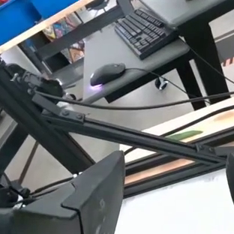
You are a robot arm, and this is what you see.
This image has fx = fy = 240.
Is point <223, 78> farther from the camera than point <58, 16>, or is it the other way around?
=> point <58, 16>
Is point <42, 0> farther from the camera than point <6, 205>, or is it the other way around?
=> point <42, 0>
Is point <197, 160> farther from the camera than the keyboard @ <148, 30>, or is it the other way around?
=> the keyboard @ <148, 30>
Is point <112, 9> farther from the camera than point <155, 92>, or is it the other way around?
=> point <112, 9>
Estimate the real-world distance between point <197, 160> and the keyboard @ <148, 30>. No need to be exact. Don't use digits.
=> two feet
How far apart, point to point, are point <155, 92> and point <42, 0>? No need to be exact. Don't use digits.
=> four feet
